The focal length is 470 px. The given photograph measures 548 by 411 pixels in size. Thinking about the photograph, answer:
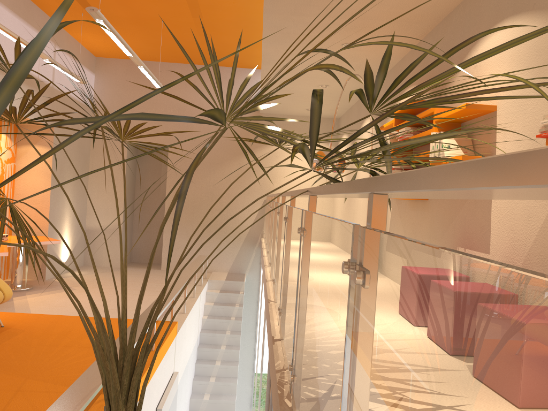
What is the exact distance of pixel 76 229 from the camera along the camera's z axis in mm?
9285

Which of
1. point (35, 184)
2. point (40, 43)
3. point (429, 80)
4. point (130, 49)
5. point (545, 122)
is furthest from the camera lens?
point (35, 184)

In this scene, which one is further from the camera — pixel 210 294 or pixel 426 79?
pixel 210 294

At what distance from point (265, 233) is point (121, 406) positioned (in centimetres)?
636

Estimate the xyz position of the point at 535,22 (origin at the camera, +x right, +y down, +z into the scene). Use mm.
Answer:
(1580, -1102, 2863)

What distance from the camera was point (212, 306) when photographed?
8545 millimetres

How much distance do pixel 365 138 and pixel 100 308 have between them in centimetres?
456

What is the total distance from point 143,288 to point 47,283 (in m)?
7.00

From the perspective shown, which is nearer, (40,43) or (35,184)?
(40,43)

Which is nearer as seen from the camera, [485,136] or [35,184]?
[485,136]

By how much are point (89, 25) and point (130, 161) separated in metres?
3.03

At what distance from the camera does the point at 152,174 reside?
420 inches

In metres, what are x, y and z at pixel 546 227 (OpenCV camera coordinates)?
(1.51, 0.12, 2.63)

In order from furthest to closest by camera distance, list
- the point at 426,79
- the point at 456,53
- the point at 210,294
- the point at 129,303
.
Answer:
the point at 210,294
the point at 129,303
the point at 426,79
the point at 456,53

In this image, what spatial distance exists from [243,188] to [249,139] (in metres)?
7.29

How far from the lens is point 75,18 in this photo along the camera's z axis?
24.9 feet

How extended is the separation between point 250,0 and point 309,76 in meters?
1.29

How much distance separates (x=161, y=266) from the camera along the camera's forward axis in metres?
9.87

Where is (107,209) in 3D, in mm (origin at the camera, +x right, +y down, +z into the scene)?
(-3434, 83, 9807)

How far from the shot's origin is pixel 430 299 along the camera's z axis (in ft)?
1.58

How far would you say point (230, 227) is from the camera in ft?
32.5

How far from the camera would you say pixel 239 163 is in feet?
32.4

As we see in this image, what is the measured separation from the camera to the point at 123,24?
25.3ft
